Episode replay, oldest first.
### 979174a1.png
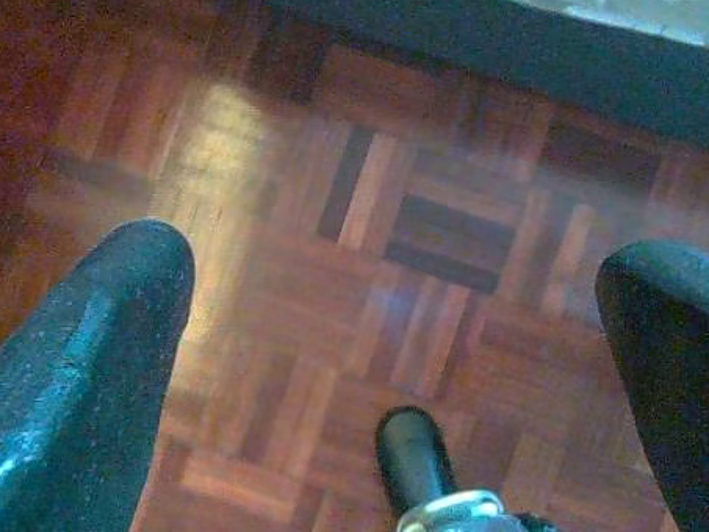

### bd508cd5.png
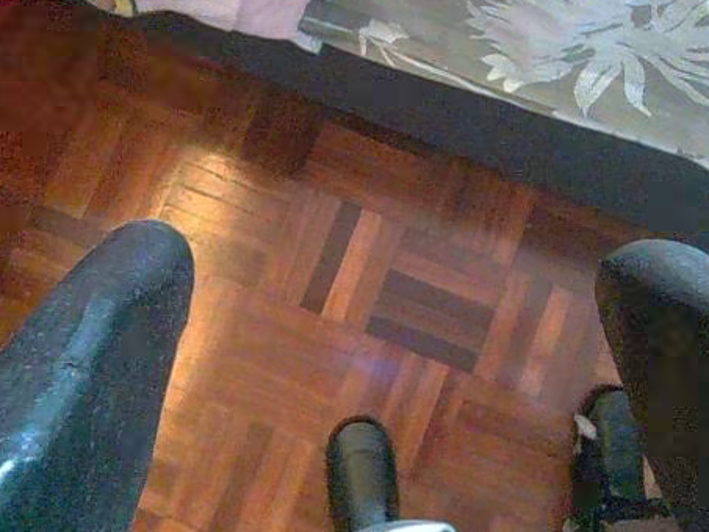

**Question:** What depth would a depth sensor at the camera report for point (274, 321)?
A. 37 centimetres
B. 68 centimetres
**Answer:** B

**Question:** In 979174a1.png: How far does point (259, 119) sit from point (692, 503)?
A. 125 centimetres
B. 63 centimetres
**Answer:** B

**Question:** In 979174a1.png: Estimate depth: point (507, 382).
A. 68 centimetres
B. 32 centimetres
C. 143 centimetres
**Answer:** A

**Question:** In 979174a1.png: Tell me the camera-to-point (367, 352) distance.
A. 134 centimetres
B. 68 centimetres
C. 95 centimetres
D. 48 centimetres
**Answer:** B

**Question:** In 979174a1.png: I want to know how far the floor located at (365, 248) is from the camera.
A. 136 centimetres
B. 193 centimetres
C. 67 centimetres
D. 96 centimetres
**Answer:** C

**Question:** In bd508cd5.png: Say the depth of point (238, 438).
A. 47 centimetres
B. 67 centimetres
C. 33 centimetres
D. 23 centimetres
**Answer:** B

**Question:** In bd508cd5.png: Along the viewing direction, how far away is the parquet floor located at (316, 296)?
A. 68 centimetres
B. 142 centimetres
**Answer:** A

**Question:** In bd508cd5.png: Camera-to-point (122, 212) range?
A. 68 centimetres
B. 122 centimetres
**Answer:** A

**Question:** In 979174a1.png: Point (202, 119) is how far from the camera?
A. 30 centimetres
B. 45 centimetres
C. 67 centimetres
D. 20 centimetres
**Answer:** C

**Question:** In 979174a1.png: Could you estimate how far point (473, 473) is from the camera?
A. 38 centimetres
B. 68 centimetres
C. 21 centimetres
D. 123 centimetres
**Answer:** B

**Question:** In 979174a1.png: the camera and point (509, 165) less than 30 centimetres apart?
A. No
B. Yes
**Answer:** A

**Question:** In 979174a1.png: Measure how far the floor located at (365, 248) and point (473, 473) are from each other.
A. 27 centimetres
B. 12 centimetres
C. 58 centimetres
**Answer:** A

